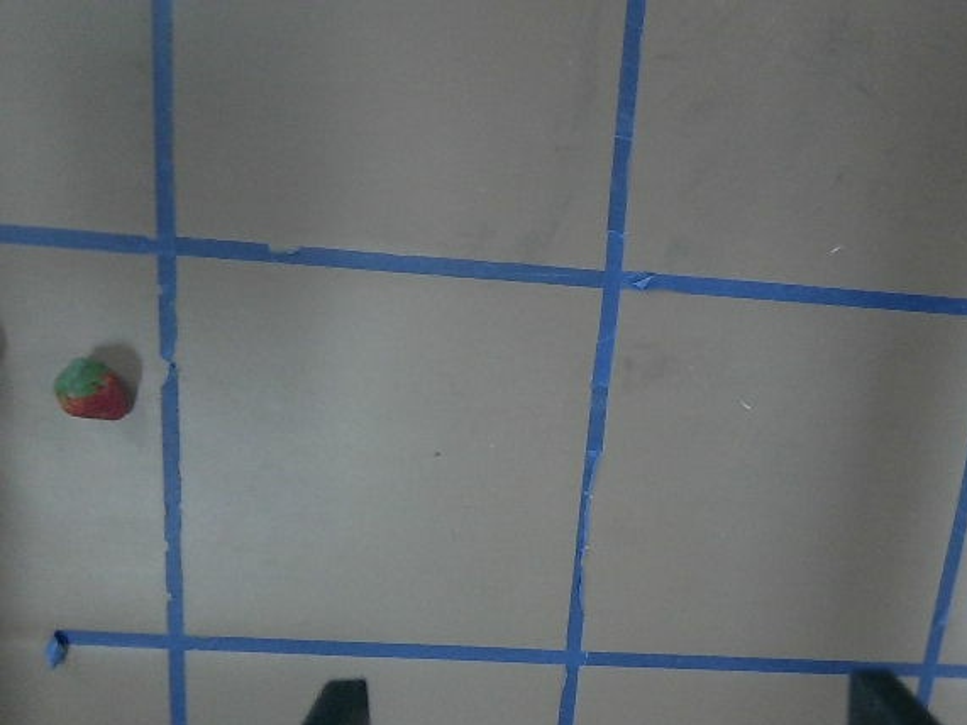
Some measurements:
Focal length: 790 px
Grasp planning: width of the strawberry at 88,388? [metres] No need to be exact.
Roughly 0.04 m.

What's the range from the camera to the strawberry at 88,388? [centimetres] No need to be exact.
Its depth is about 41 cm.

